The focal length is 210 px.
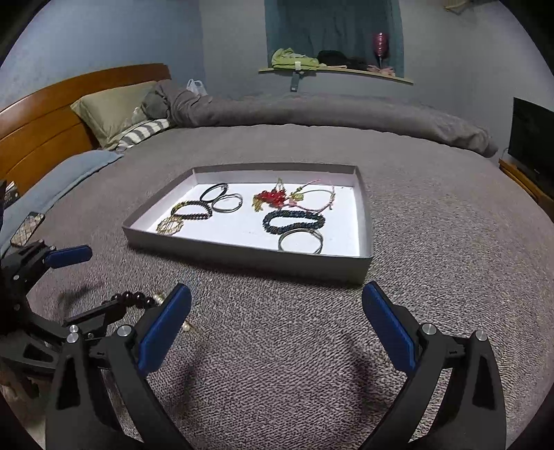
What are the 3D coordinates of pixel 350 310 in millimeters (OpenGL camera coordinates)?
(59, -64, -149)

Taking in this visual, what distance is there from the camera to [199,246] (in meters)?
0.188

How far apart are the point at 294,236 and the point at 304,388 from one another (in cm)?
15.5

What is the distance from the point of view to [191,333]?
0.476ft

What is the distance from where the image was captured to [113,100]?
765mm

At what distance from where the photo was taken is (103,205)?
1.156 ft

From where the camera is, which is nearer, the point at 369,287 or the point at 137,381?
the point at 137,381

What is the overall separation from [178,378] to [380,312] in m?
0.138

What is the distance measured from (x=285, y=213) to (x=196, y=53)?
240.4cm

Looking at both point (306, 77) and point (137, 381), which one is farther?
point (306, 77)

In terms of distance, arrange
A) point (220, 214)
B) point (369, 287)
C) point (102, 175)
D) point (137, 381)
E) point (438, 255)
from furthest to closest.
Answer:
point (102, 175) → point (220, 214) → point (438, 255) → point (369, 287) → point (137, 381)

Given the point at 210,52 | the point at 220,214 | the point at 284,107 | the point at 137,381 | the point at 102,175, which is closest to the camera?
the point at 137,381

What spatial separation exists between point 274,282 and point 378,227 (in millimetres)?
141

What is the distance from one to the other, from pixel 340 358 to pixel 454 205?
317 millimetres

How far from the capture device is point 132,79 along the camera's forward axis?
3.155ft

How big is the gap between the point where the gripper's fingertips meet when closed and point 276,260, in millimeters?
44

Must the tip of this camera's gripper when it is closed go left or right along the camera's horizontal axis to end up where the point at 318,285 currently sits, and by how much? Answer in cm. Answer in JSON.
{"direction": "right", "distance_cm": 3.6}

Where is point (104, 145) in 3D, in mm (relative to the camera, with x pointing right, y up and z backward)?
(-847, 409, -753)

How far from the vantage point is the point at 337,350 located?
0.404 ft

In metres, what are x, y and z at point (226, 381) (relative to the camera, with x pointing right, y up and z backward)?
(-0.032, -0.102, -0.111)

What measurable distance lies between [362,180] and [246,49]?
2317mm

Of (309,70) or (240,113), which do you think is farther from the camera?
(309,70)

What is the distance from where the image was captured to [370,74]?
154.6cm

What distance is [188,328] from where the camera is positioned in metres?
0.147

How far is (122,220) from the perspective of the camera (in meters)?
0.295

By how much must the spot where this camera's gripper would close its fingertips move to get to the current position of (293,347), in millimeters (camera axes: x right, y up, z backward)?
(12, -46, -1)

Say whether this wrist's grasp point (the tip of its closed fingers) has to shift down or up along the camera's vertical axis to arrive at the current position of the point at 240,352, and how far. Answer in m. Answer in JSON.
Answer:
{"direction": "down", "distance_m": 0.052}
